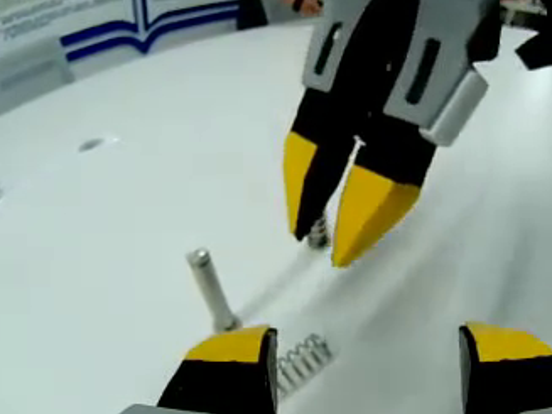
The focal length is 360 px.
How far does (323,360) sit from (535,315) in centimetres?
13.0

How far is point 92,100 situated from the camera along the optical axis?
2.197 ft

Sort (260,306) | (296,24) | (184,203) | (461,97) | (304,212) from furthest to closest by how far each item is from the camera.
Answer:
(296,24) > (184,203) > (260,306) > (304,212) > (461,97)

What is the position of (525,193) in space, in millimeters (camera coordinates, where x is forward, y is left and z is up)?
(263, -220, 7)

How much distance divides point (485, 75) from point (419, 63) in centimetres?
59.1

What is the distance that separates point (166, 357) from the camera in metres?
0.193

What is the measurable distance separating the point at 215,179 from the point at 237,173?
0.075 feet

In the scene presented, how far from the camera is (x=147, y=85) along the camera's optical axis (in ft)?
2.307

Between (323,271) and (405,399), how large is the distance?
103 millimetres

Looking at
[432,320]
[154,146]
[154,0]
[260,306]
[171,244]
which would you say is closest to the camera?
[432,320]

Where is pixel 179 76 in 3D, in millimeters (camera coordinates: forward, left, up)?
(723, 219, 270)

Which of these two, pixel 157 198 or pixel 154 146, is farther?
pixel 154 146

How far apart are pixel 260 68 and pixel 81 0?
5.681 ft

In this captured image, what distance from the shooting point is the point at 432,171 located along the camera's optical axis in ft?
1.028

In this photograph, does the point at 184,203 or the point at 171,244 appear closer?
the point at 171,244

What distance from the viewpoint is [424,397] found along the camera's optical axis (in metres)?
0.150

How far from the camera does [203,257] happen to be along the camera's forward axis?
17.2 centimetres

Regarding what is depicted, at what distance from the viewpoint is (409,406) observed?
0.487 ft

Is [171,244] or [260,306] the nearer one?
[260,306]

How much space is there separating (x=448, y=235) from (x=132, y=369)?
0.233 meters

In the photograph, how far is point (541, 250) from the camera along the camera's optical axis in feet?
0.677

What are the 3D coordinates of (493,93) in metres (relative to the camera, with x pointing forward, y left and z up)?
(0.475, -0.345, 0.179)

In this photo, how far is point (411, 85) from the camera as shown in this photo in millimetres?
120
